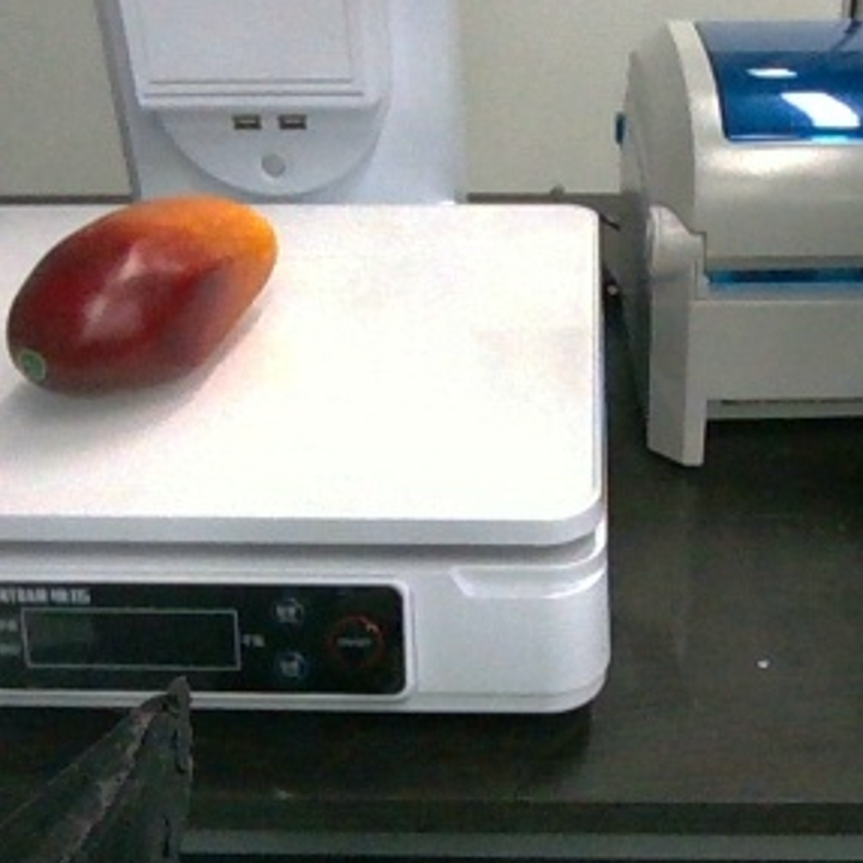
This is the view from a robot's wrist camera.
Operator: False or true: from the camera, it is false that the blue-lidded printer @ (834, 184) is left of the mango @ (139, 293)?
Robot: true
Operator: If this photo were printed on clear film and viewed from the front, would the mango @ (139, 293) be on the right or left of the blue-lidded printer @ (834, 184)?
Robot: left
